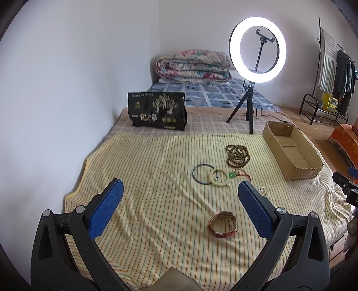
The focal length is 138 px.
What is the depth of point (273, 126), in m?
0.476
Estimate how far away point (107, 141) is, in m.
0.455
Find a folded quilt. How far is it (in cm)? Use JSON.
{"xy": [193, 66], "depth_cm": 111.9}
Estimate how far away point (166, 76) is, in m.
1.155
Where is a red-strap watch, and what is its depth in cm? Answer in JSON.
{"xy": [223, 224], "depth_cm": 24.9}
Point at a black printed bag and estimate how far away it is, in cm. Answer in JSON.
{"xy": [158, 110], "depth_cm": 51.2}
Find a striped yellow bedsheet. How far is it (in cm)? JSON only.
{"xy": [156, 170], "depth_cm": 37.4}
